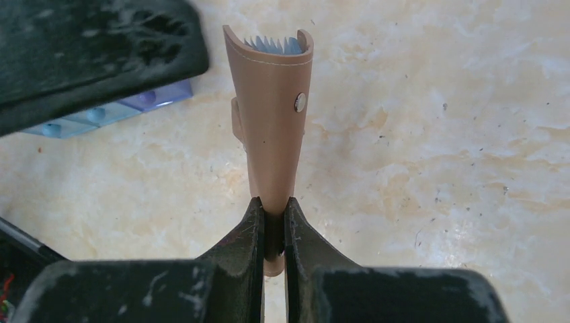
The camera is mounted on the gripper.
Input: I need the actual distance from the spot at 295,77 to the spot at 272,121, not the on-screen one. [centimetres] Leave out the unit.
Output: 1.7
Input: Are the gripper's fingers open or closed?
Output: The gripper looks closed, with its dark fingers together over the lower part of the tan case.
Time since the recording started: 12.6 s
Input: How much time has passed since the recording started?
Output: 12.6 s have passed since the recording started.
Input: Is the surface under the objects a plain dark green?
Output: No, the surface is a pale cream colour with tan marbled patches.
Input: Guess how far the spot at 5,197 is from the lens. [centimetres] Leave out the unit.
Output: 43.3
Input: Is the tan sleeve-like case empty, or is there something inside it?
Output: It has something bluish inside, which shows at its open top end.
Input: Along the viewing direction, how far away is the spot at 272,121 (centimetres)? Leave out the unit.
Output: 10.1
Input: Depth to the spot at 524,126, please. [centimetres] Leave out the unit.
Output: 23.7
